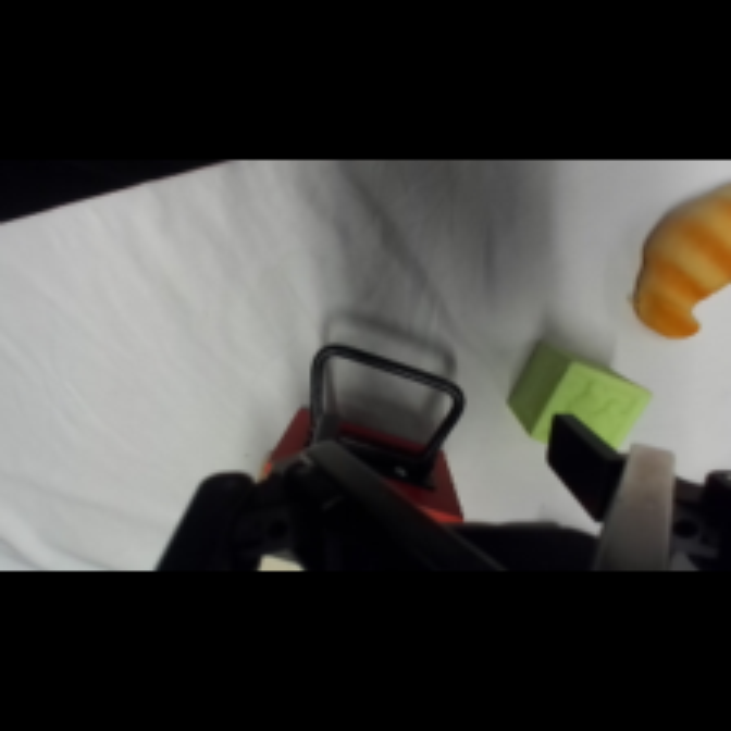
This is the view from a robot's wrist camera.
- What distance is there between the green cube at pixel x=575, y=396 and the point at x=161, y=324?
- 29.5 centimetres
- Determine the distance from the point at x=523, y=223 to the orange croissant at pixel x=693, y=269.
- 10.5 centimetres
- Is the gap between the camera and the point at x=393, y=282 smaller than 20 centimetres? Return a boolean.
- false
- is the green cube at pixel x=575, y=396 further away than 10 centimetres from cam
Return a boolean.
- true
